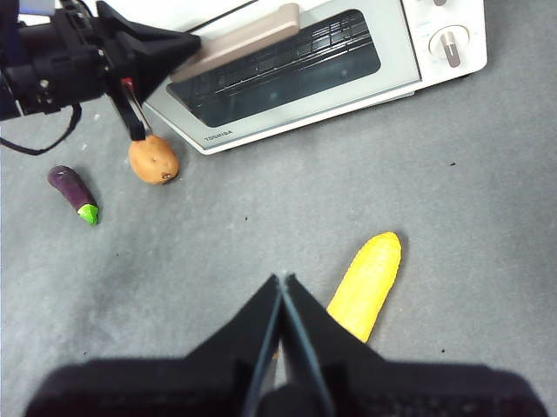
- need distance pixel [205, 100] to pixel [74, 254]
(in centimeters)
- roughly 34.3 centimeters
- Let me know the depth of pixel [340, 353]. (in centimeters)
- I'd say 8.2 centimeters.
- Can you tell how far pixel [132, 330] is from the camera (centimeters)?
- 49.7 centimeters.
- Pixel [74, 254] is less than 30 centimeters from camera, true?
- nope
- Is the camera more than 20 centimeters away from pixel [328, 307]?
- yep
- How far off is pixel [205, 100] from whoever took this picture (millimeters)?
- About 465 millimeters from the camera.
